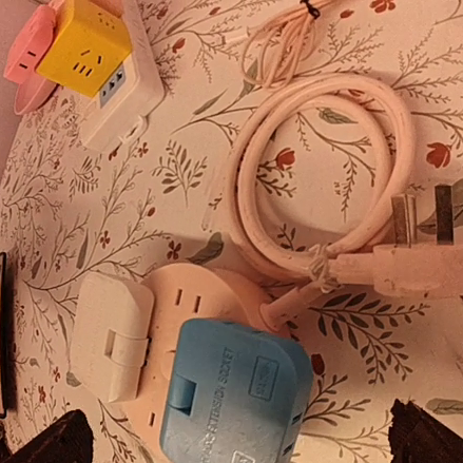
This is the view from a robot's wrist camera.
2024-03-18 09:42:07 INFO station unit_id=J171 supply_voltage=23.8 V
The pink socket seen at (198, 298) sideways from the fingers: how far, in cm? Left: 1.8 cm
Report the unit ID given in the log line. The unit ID in the log line is J171.
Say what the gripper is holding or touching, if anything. Nothing that can be seen.
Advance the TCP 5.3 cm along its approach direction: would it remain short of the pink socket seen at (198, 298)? Yep
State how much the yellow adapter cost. Can't tell from the photo.
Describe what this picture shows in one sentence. A pink extension socket with a coiled cable, a blue cover and a white cover lies on a floral-patterned surface, with a white power strip holding yellow and pink plug-in pieces at the upper left.
